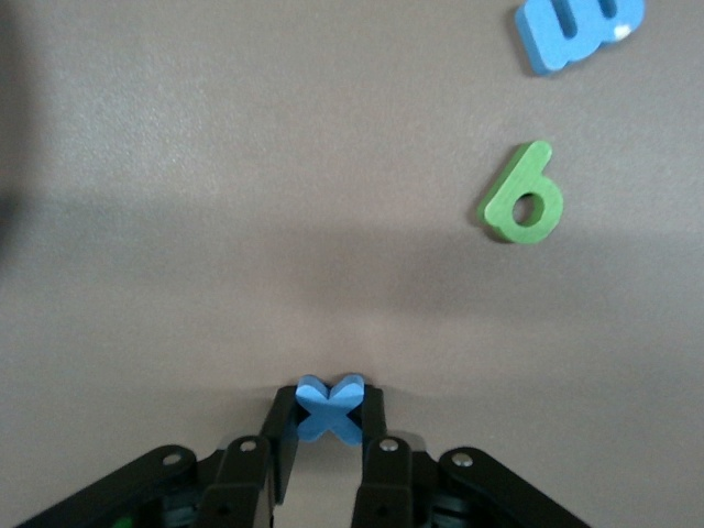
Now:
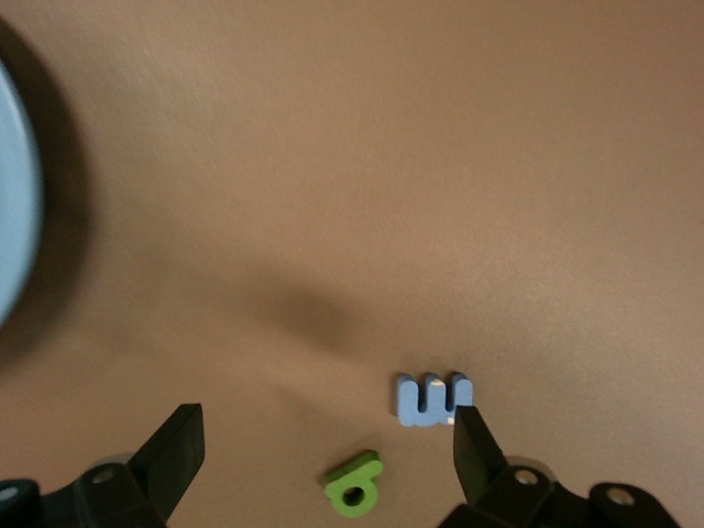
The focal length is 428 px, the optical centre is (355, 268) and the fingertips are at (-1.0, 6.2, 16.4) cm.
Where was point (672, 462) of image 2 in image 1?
out of view
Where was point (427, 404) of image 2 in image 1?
[575, 22]
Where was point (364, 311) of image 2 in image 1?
out of view
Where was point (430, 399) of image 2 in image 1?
[577, 12]
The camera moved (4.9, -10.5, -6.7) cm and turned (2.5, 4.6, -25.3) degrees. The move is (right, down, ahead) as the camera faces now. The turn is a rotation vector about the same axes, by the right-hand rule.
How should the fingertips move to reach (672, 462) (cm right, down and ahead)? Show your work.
In image 1: out of view, so can't triangulate
Depth by eye ≈ 23.3 cm
Right of the camera ≈ 17.5 cm
Down from the camera ≈ 10.7 cm
Offset = (right, down, depth) − fingertips = (17.5, 10.7, 23.3) − (-1.0, 6.2, 16.4) = (18.5, 4.5, 6.9) cm
Between the fingers? no
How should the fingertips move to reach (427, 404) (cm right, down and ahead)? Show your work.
In image 1: (575, 22)
Lens distortion: small
With the camera's turn undone = (575, 22) rotated by (-2.5, -4.6, 25.3) degrees = (604, 158)
Shift in y = 158 − 404 = -246 px
Pixels from centre = 158 − 268 = -110 px
Depth = (focal length × move down − pixels from centre × move ahead) ÷ shift = (428 × (-10.5) − (-110) × (-6.7)) ÷ (-246) = (-4494 − 737) ÷ (-246) = -5231 ÷ (-246) = 21.3 cm
Right of the camera = (x − centre x) × depth ÷ focal length = (427 − 355) × 21.3 ÷ 428 = 3.6 cm
Down from the camera = (y − centre y) × depth ÷ focal length = (404 − 268) × 21.3 ÷ 428 = 6.8 cm
Offset = (right, down, depth) − fingertips = (3.6, 6.8, 21.3) − (-1.0, 6.2, 16.4) = (4.6, 0.6, 4.9) cm
Between the fingers? no
